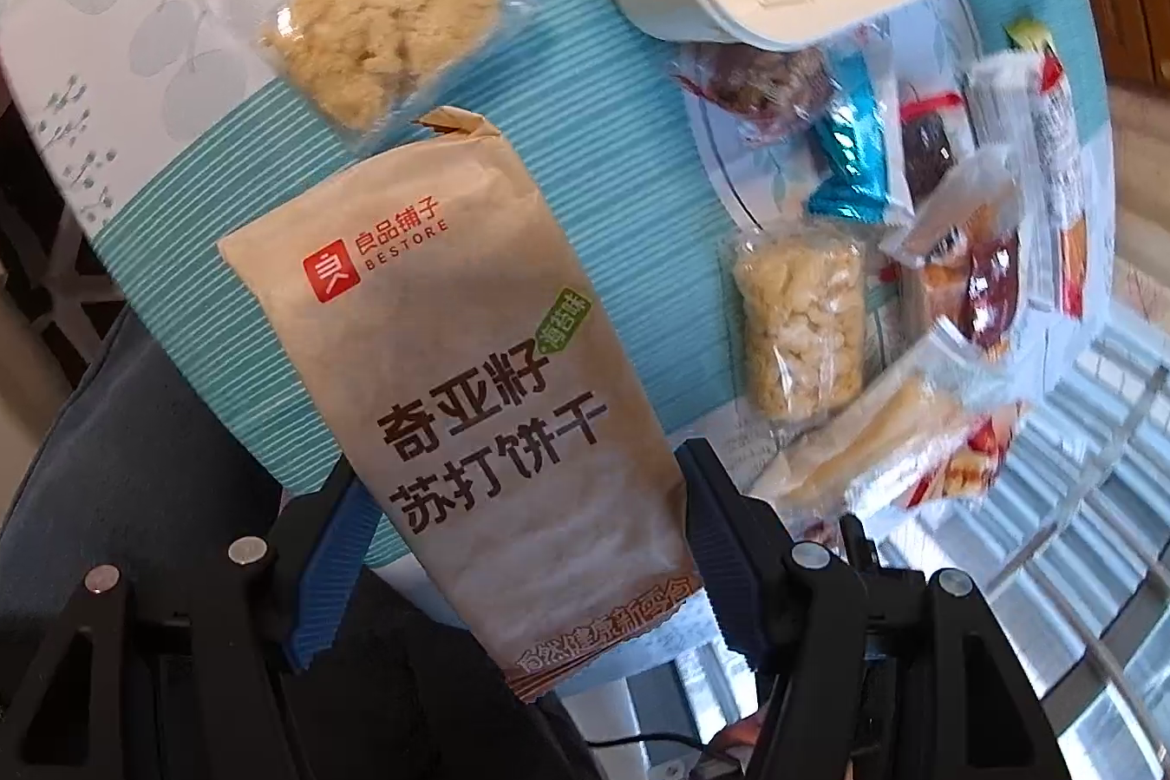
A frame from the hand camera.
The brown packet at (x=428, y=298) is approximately 5.4 cm in width.
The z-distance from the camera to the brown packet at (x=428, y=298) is 9.1 cm.
